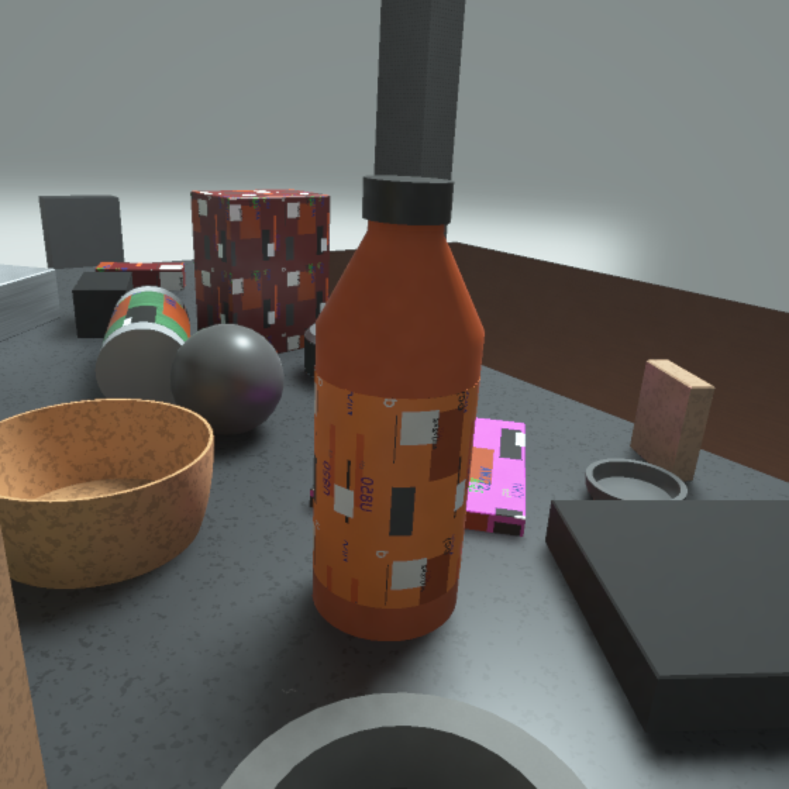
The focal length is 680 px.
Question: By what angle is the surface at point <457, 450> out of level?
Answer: 90°

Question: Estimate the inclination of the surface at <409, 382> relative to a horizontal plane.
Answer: 90°

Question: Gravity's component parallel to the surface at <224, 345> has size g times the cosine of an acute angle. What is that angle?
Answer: 56°

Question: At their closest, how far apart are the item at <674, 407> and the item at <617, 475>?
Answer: 1.1 centimetres

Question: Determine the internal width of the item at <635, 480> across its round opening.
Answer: 4.5 centimetres

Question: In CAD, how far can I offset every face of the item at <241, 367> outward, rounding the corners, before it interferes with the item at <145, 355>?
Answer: 0.6 centimetres

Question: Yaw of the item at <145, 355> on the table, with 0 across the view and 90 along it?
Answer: 74°

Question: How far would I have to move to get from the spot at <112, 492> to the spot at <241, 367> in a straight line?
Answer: 9.4 centimetres

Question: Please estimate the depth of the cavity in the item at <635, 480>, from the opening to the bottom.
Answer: 0.9 centimetres

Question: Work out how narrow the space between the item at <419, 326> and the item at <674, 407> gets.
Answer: 16.5 centimetres

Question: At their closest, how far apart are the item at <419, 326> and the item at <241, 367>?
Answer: 11.8 centimetres

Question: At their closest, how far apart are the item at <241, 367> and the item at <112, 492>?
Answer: 3.5 centimetres

